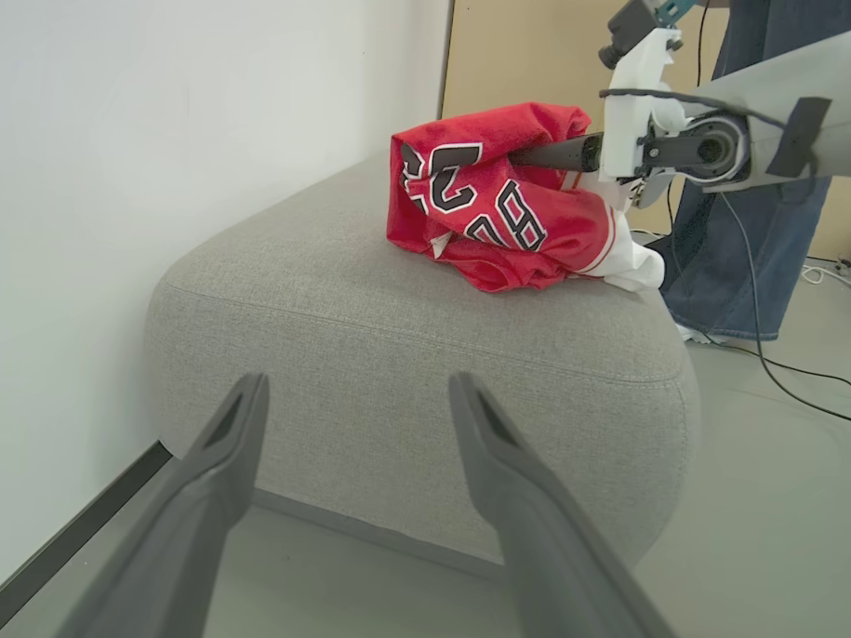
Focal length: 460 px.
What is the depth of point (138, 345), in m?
0.577
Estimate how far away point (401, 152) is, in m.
0.370
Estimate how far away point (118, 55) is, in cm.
45.2
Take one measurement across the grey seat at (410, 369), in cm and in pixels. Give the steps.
Actual span: about 52.2 cm
Edge pixels: (182, 257), (678, 502)
Apparent span = sqrt((678 - 182)^2 + (502 - 257)^2) = 553 px
